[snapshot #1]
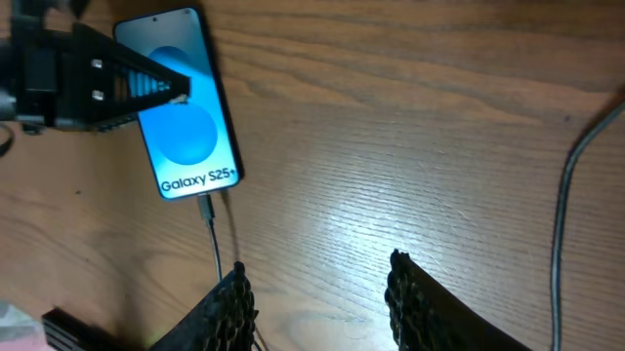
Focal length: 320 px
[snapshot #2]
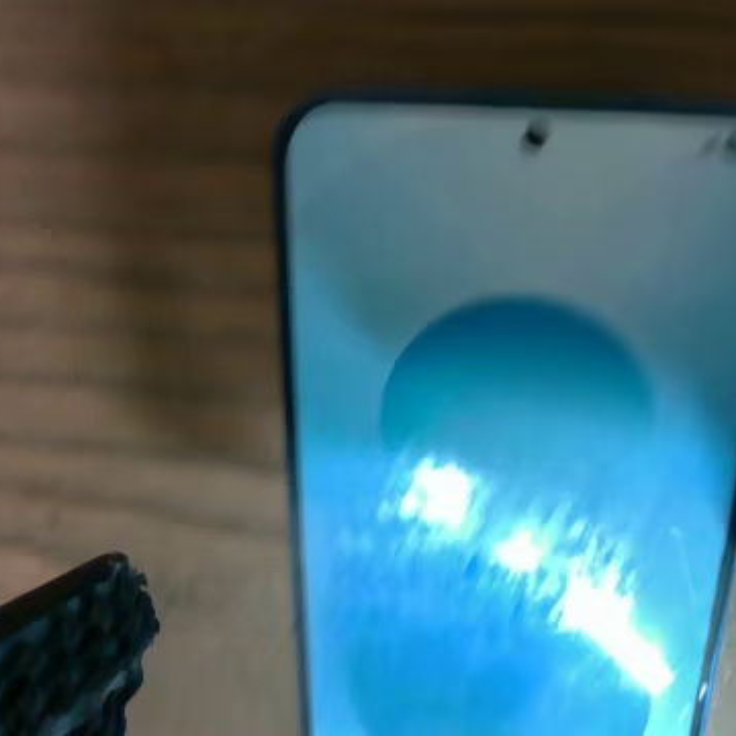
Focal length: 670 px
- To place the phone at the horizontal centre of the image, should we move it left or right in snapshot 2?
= left
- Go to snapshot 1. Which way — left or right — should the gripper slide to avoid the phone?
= right
